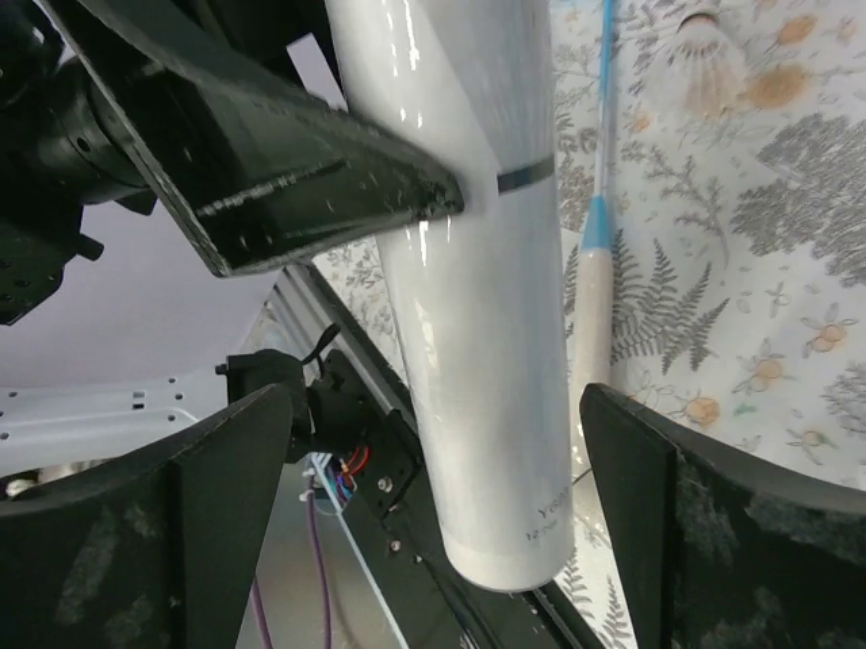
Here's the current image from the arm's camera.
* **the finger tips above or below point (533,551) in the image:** above
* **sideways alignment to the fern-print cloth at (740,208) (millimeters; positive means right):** 195
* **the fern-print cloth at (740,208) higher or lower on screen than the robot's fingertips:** higher
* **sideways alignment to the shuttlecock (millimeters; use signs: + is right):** 189
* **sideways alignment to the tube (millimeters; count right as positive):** 5
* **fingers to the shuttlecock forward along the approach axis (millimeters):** 302
